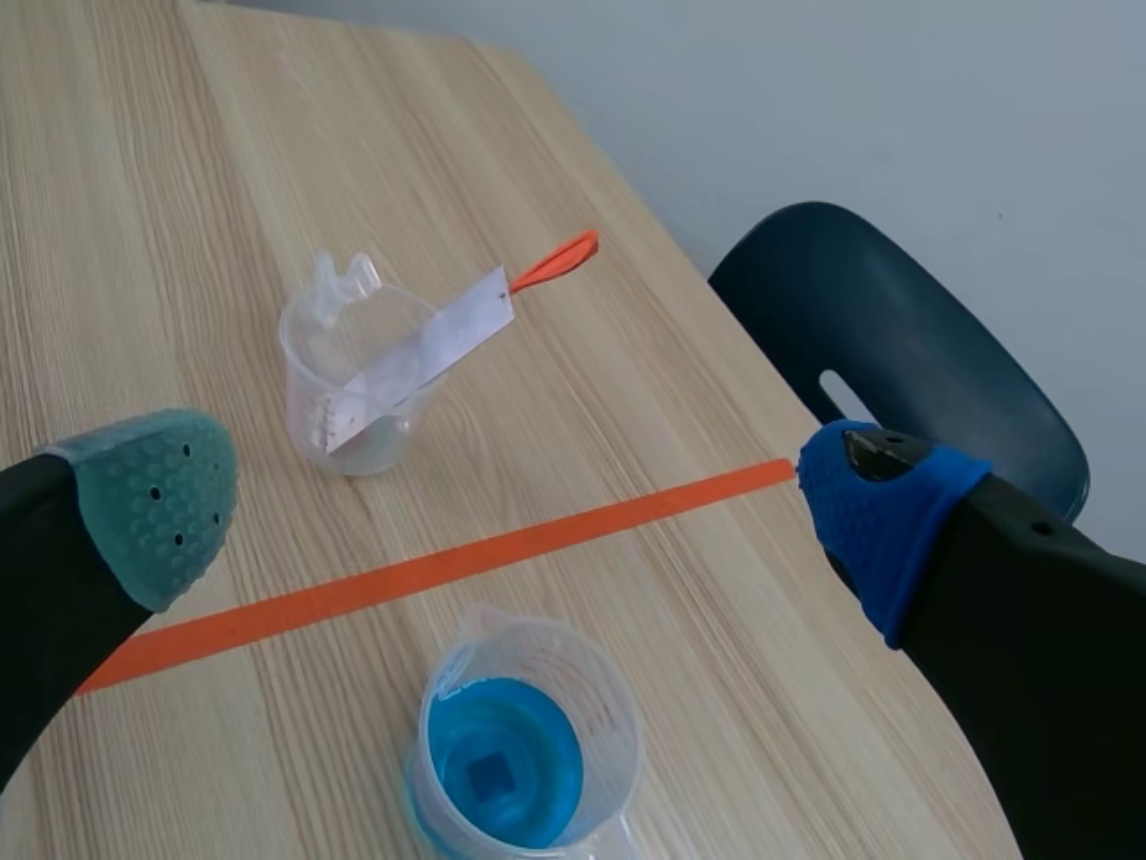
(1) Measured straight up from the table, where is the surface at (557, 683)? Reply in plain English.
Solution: Its height is 5.4 centimetres.
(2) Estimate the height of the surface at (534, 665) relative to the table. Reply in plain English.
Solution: It's 6.0 centimetres up.
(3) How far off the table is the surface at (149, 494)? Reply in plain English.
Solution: Its height is 28.1 centimetres.
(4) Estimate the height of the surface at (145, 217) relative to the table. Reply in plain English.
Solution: Its height is 0.0 centimetres.
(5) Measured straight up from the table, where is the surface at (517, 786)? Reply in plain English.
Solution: It's 1.7 centimetres up.
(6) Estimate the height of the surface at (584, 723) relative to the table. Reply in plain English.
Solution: Its height is 4.8 centimetres.
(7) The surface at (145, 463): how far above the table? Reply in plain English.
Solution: Its height is 28.4 centimetres.
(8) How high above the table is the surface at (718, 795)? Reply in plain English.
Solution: It's 0.0 centimetres up.
